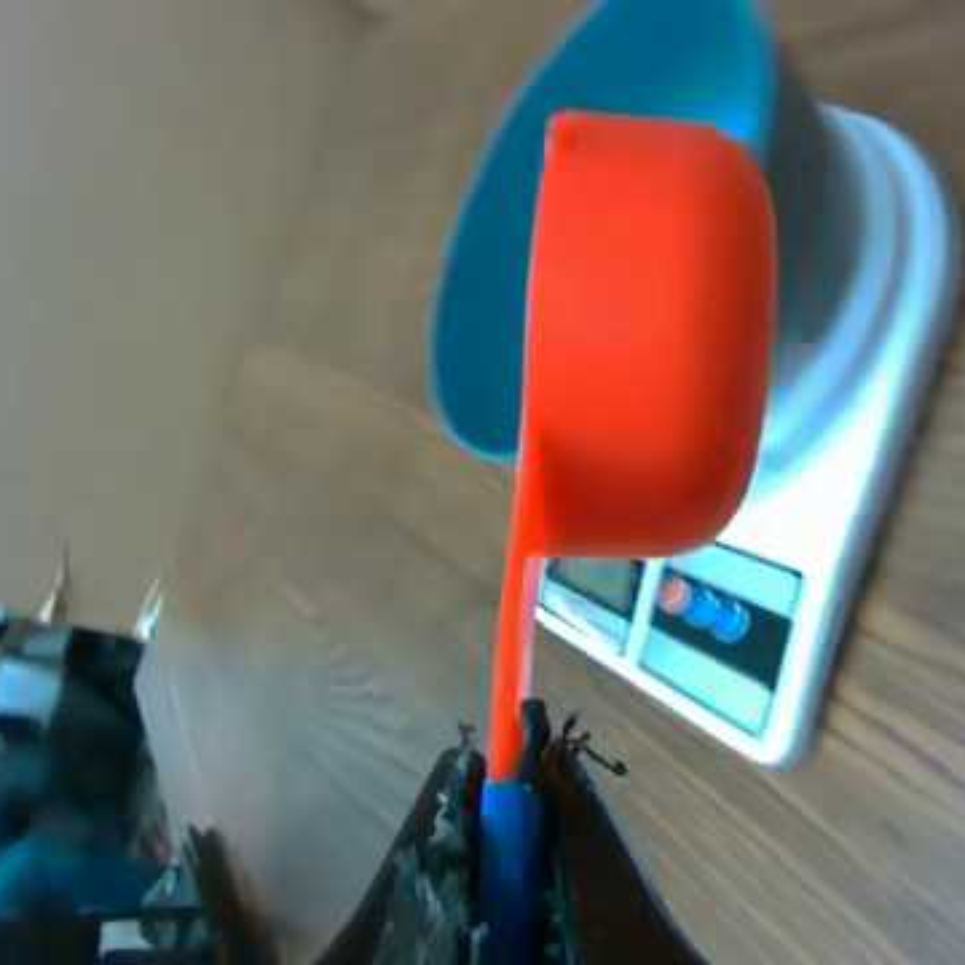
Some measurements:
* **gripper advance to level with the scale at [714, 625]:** 0.18 metres
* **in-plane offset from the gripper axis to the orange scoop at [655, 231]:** right: 0.01 metres; up: 0.06 metres
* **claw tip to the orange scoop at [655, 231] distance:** 0.07 metres
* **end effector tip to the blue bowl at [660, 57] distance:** 0.29 metres
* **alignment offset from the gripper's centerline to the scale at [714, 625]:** right: 0.06 metres; down: 0.10 metres
